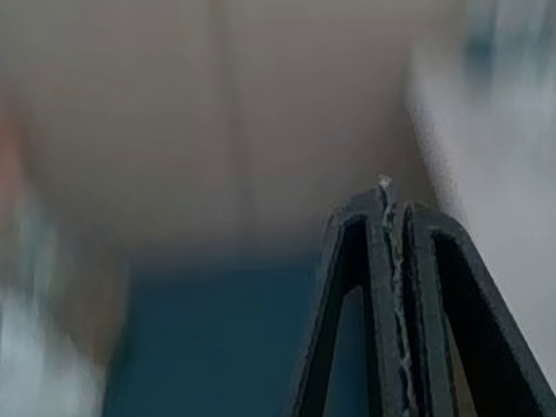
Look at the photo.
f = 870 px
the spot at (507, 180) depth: 0.80m
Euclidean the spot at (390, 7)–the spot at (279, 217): 0.39m
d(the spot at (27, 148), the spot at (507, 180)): 0.89m
